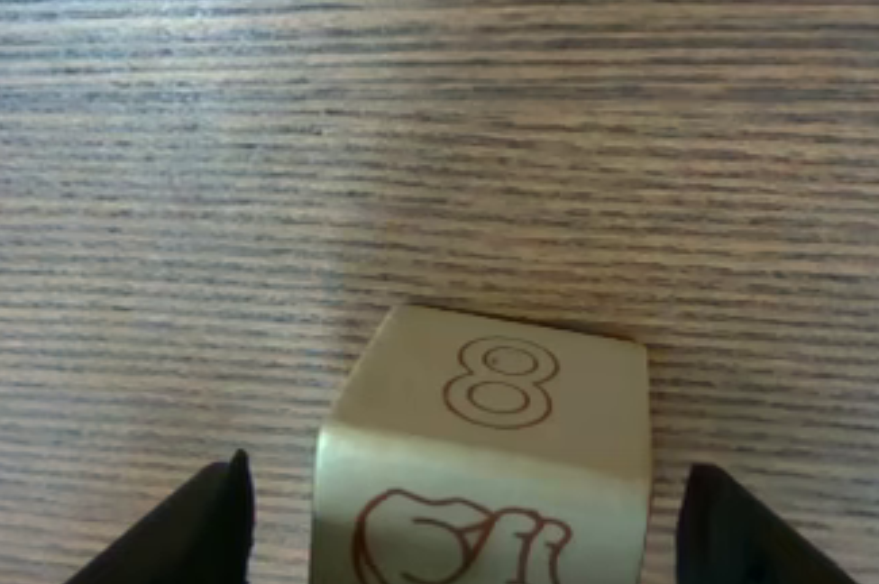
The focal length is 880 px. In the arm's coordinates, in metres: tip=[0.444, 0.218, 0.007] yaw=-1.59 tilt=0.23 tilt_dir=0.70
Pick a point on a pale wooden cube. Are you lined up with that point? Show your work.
Pale wooden cube: at (480, 509)
Where the gripper would land: (462, 506)
Gap right in the picture ~ 0.005 m
Gap up in the picture ~ 0.011 m
Picture right, in the arm's axes = (cos(yaw), sin(yaw)) = (cos(-1.59), sin(-1.59)) = (-0.019, -1.000)
Picture up, in the arm's axes = (-sin(yaw), cos(yaw)) = (1.000, -0.019)
Move = gap right * picture right + gap up * picture up = 0.005 * (-0.019, -1.000) + 0.011 * (1.000, -0.019) = (0.011, -0.005) m
New position = tip + move = (0.444, 0.218) + (0.011, -0.005) = (0.455, 0.213) m
Distance to move = sqrt(0.011**2 + (-0.005)**2) = 0.012 m
Lined up (within 0.02 m)? 0.012 < 0.02, so yes
